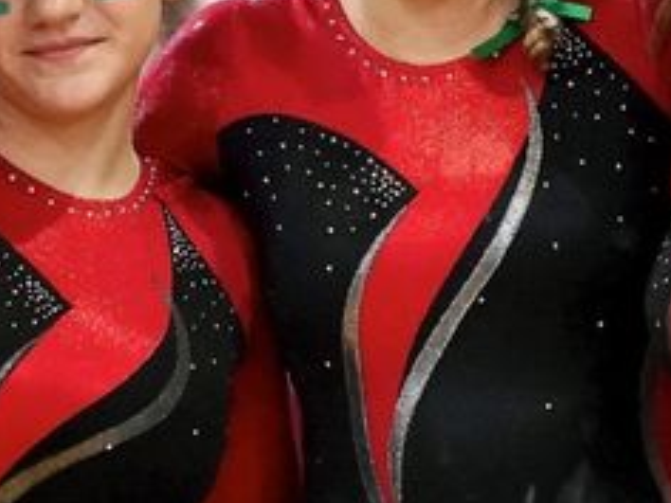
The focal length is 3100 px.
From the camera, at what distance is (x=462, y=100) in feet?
10.1

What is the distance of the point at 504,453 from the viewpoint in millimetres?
2988

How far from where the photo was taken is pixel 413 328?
3013 mm

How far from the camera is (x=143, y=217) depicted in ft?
9.89

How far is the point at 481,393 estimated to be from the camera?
3.01 m

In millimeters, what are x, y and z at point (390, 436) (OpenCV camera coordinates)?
(54, 179, 3007)

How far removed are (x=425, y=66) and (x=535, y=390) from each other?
0.35 meters

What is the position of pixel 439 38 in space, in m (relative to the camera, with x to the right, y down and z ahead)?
(0.10, -0.21, 3.13)

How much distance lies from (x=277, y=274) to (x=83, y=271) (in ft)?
0.70

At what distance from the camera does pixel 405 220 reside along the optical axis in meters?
3.03

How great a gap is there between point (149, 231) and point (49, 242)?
0.35 feet

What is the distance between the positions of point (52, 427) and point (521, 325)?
1.55 ft

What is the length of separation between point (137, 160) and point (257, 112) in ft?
0.45

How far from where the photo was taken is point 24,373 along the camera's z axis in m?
2.90

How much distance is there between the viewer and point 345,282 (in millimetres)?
3022

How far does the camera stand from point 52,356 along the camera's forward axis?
290 cm

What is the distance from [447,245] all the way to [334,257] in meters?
0.11

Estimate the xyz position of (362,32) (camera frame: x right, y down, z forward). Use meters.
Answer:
(0.03, -0.22, 3.15)
